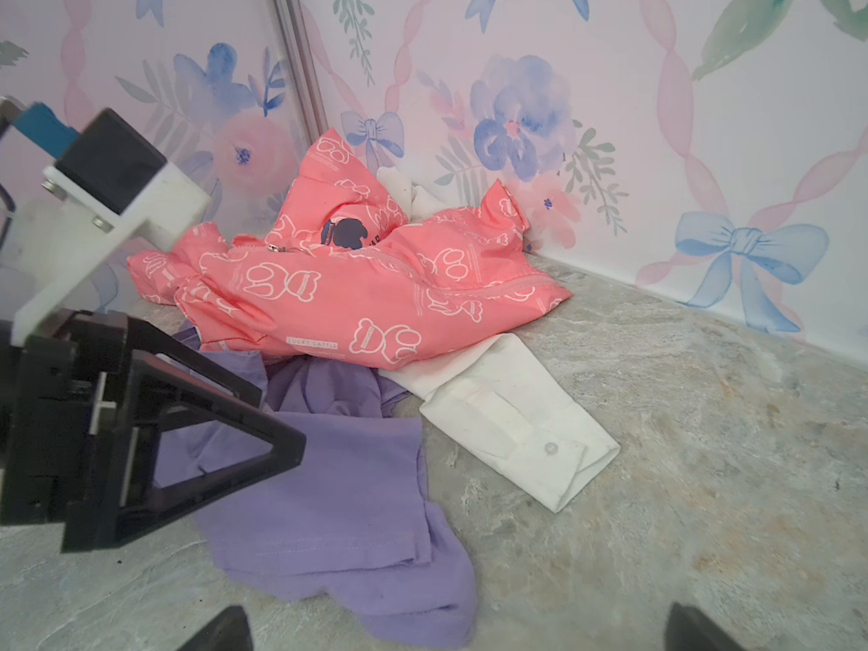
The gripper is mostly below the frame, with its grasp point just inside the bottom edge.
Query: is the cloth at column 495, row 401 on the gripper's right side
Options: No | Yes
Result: Yes
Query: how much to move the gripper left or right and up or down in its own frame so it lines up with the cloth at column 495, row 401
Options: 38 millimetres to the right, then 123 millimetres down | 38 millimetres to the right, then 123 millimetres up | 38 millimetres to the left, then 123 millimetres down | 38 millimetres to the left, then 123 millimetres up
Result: 38 millimetres to the right, then 123 millimetres down
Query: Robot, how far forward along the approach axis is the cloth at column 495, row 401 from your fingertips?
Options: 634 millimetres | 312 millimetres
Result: 312 millimetres
